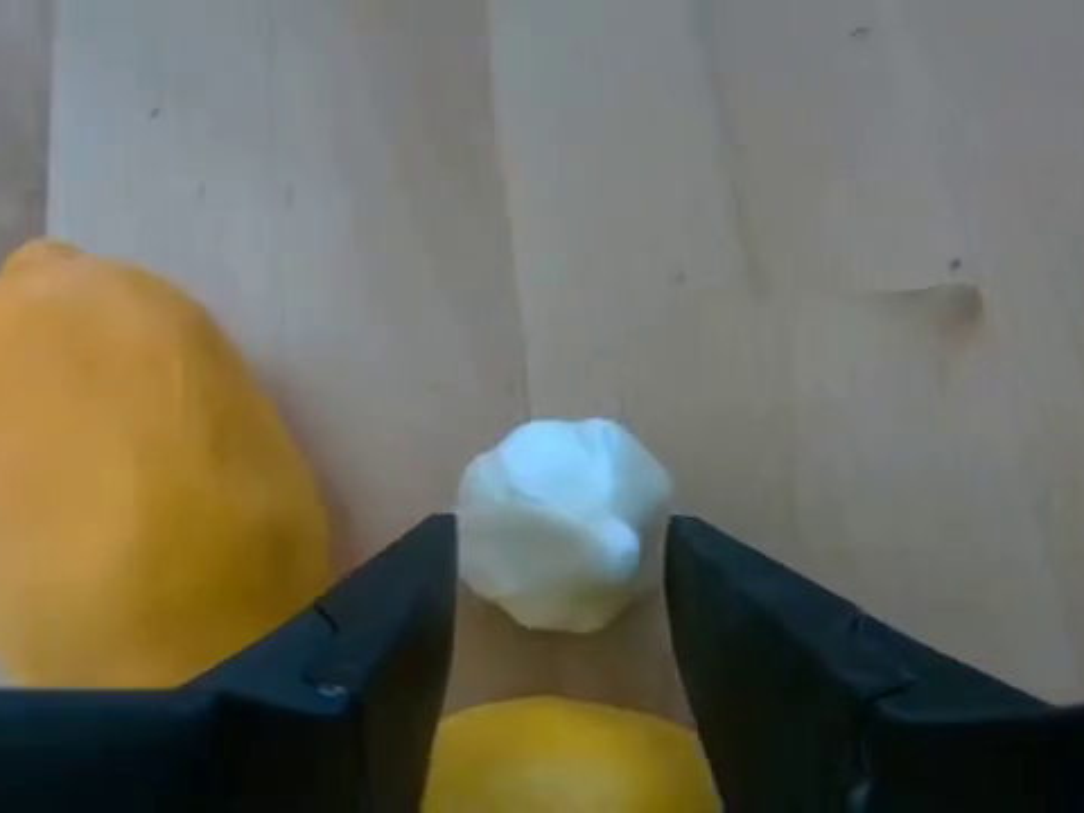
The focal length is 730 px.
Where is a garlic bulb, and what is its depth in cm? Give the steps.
Location: (563, 509)
Opposite edges: (564, 421), (564, 628)
Apparent size = 628 - 421 = 207 px
Real size ≈ 3.3 cm
Depth = focal length * real size / apparent size = 730 * 3.3 / 207 = 11.6 cm
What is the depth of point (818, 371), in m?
0.143
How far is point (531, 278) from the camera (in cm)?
14.6
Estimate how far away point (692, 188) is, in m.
0.151
